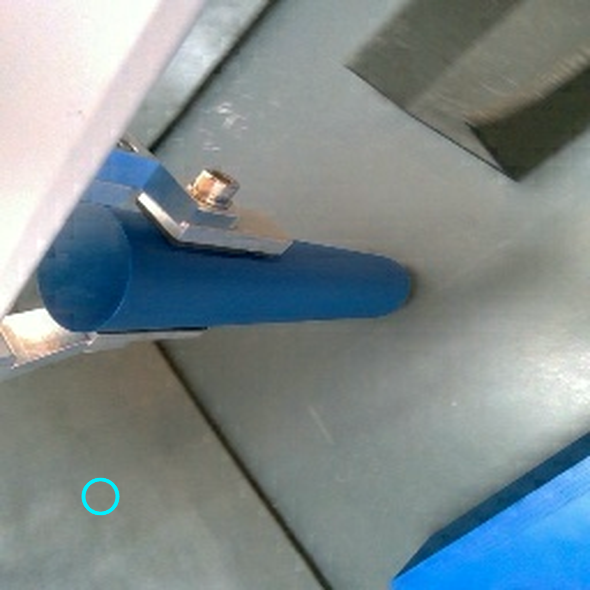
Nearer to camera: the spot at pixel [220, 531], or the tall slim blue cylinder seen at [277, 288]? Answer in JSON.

{"estimate": "tall slim blue cylinder seen at [277, 288]"}

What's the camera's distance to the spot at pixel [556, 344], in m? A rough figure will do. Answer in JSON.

{"estimate_m": 0.20}

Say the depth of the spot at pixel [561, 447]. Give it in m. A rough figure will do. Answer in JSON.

{"estimate_m": 0.20}

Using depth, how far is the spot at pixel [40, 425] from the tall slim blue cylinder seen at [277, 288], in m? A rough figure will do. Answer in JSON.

{"estimate_m": 0.22}

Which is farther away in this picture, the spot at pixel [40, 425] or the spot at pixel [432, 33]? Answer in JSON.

{"estimate": "spot at pixel [40, 425]"}

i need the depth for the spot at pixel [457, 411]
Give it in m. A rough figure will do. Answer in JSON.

{"estimate_m": 0.22}

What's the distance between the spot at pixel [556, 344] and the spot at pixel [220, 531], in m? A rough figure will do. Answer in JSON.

{"estimate_m": 0.22}

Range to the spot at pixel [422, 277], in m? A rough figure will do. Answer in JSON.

{"estimate_m": 0.24}

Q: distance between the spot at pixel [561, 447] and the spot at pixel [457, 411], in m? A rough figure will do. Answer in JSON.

{"estimate_m": 0.05}

